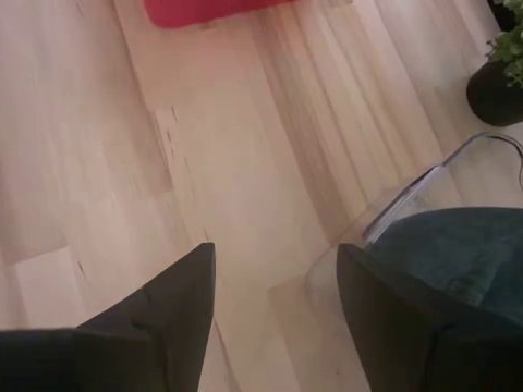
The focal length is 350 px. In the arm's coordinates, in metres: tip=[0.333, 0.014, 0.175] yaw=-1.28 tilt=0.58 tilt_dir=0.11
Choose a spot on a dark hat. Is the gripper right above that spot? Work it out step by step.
Dark hat: pixel (489, 273)
Spot straight below the gripper: (234, 267)
Error right in the picture ≈ 0.140 m
Error up in the picture ≈ -0.004 m
Picture right, in the arm's axes = (cos(yaw), sin(yaw)) = (cos(-1.28), sin(-1.28)) = (0.287, -0.958)
Picture up, in the arm's axes = (-sin(yaw), cos(yaw)) = (0.958, 0.287)
Move = error right × picture right + error up × picture up = 0.140 × (0.287, -0.958) + (-0.004) × (0.958, 0.287) = (0.036, -0.135) m
Goal = tip + move = (0.333, 0.014) + (0.036, -0.135) = (0.369, -0.121) m
Distance to move = √(0.036² + (-0.135)²) = 0.140 m
Lined up (within 0.02 m)? 0.140 ≥ 0.02, so no
